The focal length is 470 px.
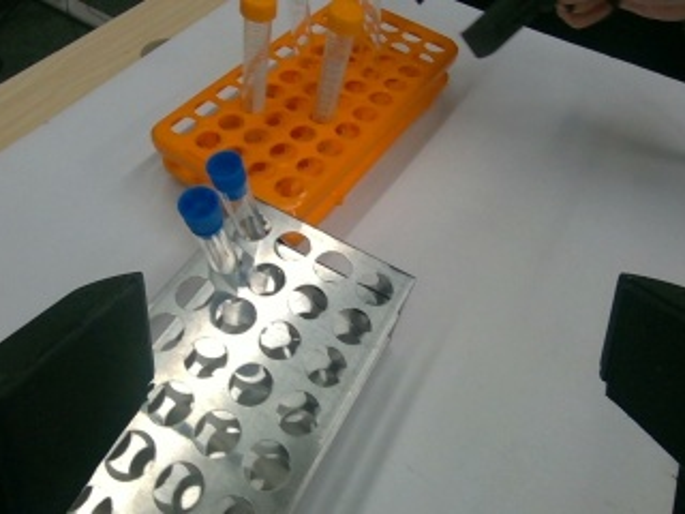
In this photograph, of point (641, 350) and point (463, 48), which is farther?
point (463, 48)

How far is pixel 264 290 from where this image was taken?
0.724ft

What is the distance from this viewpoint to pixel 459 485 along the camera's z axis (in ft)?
0.825

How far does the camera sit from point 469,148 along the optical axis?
39.5 centimetres

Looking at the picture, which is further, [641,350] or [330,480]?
[330,480]

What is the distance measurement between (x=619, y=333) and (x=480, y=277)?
24.8 centimetres

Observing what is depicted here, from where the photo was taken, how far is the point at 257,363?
0.201 metres

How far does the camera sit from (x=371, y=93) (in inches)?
13.71

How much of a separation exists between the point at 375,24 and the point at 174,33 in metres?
0.229

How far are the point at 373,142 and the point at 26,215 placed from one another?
0.818 feet

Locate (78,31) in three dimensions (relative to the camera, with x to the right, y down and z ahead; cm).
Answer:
(-89.3, -76.2, 153.9)

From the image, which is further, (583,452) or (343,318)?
(583,452)

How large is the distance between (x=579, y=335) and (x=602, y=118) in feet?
0.764

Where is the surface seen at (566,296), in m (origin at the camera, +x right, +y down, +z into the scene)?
(0.155, 0.027, 0.324)

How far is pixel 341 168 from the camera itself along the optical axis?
30.6 centimetres

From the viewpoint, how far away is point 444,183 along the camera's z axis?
37.1 centimetres

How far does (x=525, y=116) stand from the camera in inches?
16.66

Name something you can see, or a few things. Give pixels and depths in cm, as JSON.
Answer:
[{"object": "metal rack", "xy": [275, 365], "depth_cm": 20.1}]
